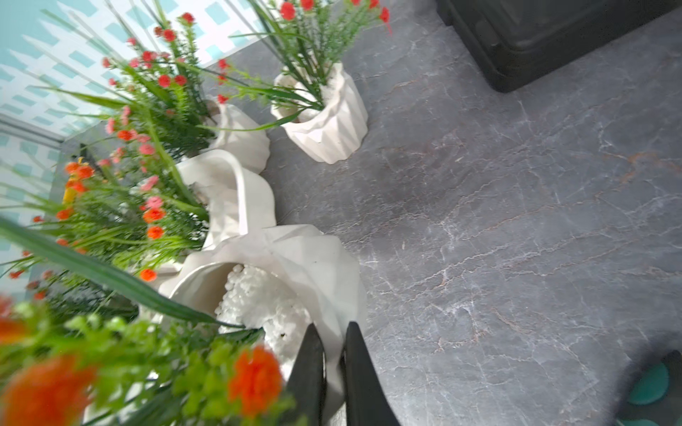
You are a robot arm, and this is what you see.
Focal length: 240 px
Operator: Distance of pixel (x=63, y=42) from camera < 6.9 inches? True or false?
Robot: false
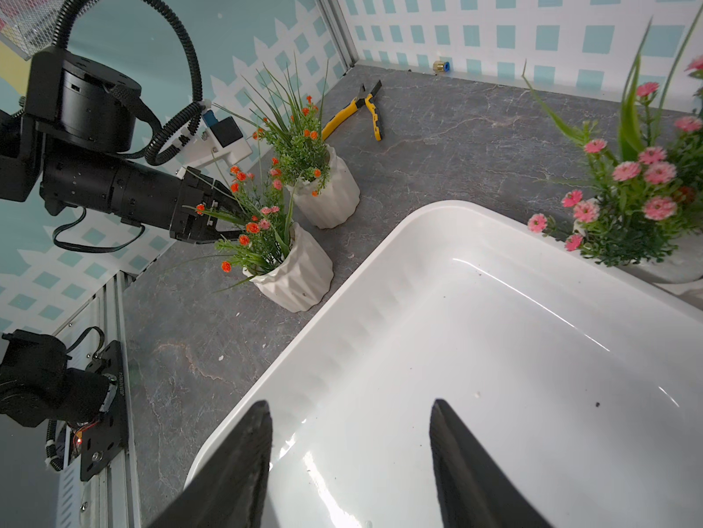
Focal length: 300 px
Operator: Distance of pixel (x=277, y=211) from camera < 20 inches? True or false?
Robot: true
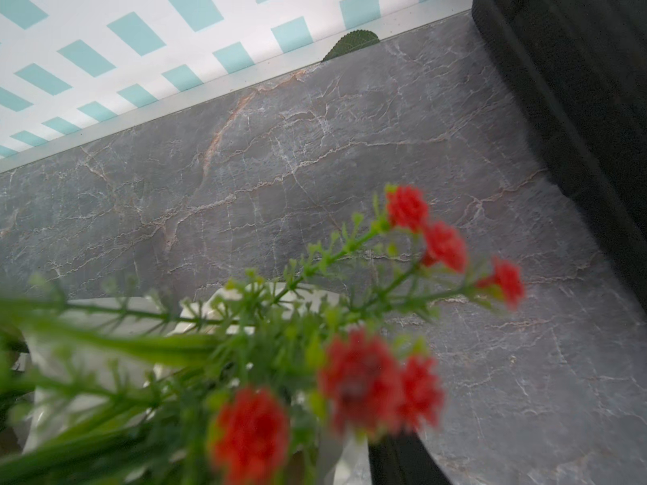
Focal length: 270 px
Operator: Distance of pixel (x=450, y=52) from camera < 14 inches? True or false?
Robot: true
